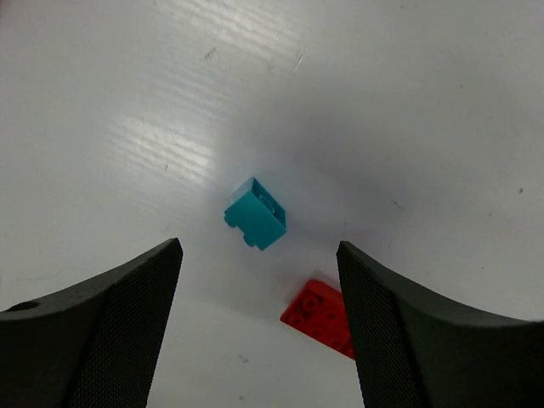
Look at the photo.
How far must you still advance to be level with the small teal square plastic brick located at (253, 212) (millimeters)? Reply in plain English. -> To be level with the small teal square plastic brick located at (253, 212), the gripper must still advance 30 millimeters.
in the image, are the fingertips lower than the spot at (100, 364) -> No.
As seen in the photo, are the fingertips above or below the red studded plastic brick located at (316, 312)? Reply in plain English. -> In the photo, the fingertips are above the red studded plastic brick located at (316, 312).
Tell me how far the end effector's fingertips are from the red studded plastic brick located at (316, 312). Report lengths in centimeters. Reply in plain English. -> The straight-line distance between the gripper tips and the red studded plastic brick located at (316, 312) is 8.9 centimeters.
